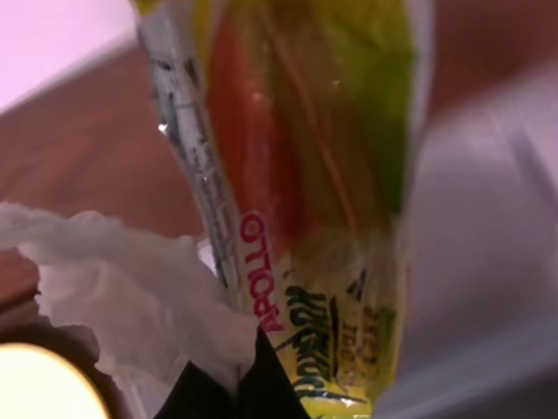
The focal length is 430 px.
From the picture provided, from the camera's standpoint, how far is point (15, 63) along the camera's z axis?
1.120ft

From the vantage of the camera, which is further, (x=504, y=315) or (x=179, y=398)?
(x=504, y=315)

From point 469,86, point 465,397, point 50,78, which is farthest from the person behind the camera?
point 50,78

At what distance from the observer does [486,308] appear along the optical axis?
32.6 cm

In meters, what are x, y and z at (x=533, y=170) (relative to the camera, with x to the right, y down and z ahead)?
(0.184, -0.029, 0.332)

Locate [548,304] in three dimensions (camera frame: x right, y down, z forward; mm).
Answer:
(188, 67, 323)

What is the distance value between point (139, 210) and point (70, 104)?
0.418 ft

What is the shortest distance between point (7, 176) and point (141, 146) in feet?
0.460

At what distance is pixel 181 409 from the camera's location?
59 millimetres

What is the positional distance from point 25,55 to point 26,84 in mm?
42

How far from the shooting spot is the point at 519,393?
1.057ft

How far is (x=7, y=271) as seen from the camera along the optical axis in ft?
1.220

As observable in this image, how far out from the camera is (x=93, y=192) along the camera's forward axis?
14.67 inches

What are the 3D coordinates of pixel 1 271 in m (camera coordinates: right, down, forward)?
(-0.261, 0.058, 0.373)

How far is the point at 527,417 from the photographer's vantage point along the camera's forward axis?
0.320m

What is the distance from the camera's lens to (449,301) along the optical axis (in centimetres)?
32.8

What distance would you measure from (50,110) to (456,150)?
14.12 inches

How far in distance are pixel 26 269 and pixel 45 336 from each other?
6.4 cm

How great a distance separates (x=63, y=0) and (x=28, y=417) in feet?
1.155

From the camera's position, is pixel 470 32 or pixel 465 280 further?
pixel 470 32

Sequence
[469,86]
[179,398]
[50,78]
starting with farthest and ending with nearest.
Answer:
[50,78], [469,86], [179,398]

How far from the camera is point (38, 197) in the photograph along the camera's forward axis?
0.377 m
